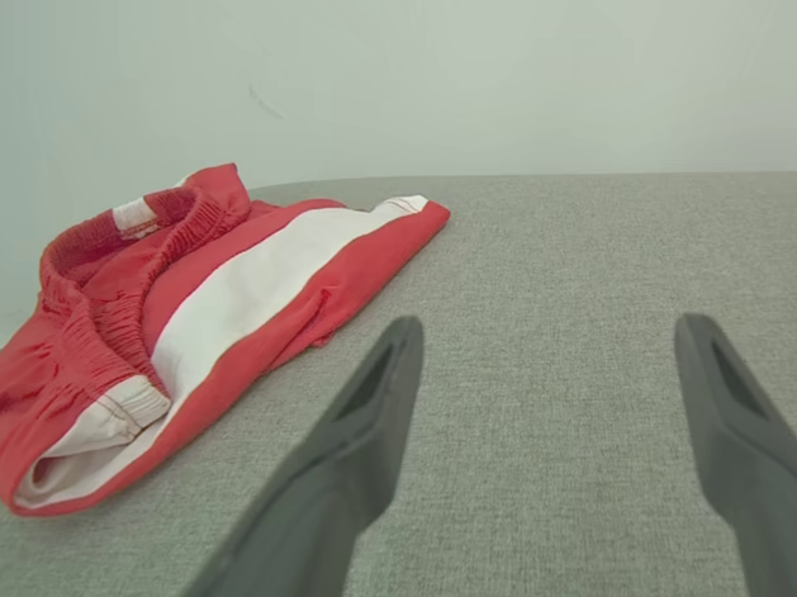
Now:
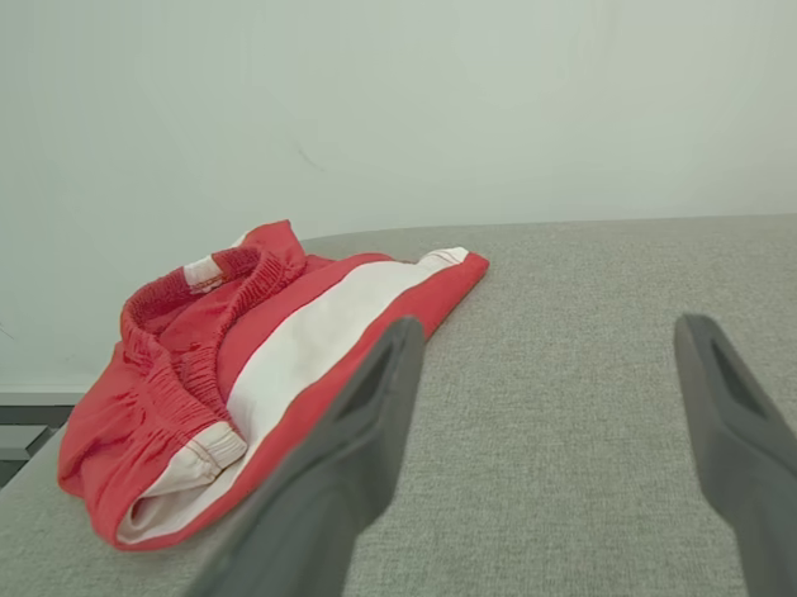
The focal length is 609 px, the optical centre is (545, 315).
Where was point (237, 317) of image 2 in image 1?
[167, 264]
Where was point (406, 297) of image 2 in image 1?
[355, 246]
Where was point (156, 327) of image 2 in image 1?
[82, 275]
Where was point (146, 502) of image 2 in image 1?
[52, 462]
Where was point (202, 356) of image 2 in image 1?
[125, 305]
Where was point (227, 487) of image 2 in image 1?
[146, 447]
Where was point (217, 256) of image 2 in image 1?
[150, 199]
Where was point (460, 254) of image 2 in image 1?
[419, 202]
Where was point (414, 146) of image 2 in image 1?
[378, 91]
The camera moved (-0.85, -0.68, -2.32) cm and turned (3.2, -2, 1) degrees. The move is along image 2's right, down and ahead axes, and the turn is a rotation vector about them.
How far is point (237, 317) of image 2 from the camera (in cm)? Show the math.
In image 1: (167, 264)
Lens distortion: small
Without the rotation = (167, 264) rotated by (-3.2, 2, -1) degrees = (196, 305)
Shift in x = 196 - 237 = -41 px
Pixels from centre = 196 - 545 = -349 px
Depth = (focal length × move right - pixels from centre × move ahead) / shift = (609 × (-0.85) - (-349) × (-2.32)) / (-41) = (-517.65 - 809.68) / (-41) = -1327.33 / (-41) = 32.4 cm
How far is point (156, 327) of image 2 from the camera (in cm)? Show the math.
In image 1: (82, 275)
Lens distortion: too large to triangulate
Depth by eye ≈ 34.3 cm
